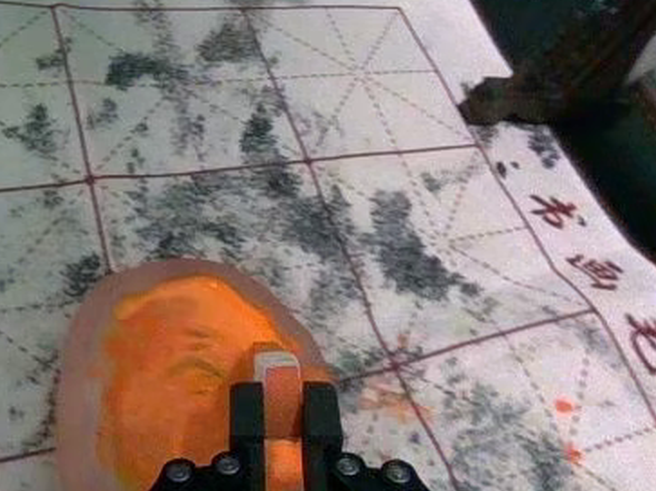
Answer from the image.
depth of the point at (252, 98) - 12.9 in
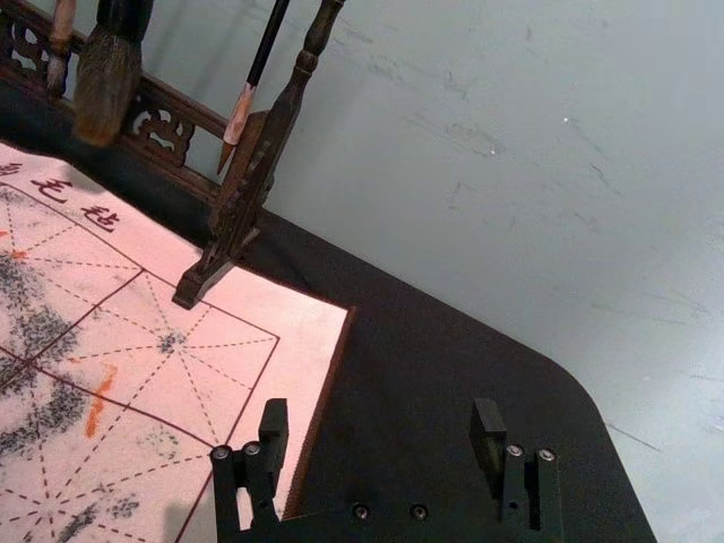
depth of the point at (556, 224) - 16.2 in
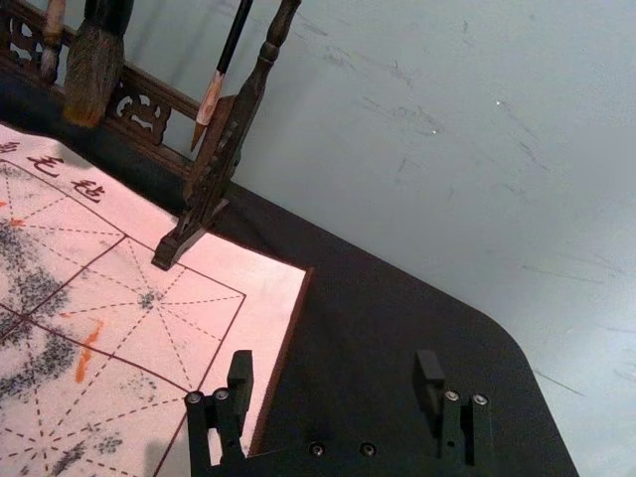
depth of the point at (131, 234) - 11.6 in
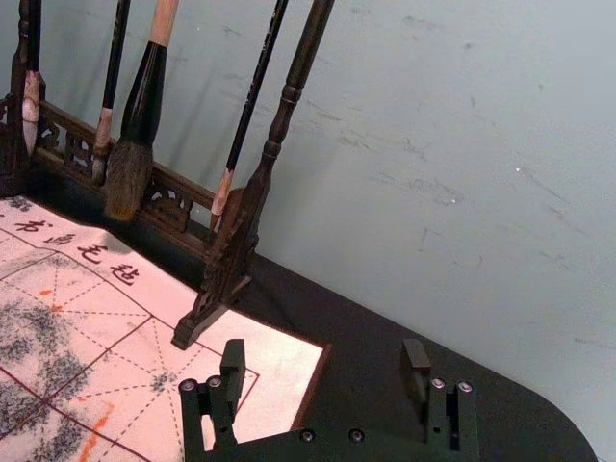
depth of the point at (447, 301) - 16.1 in
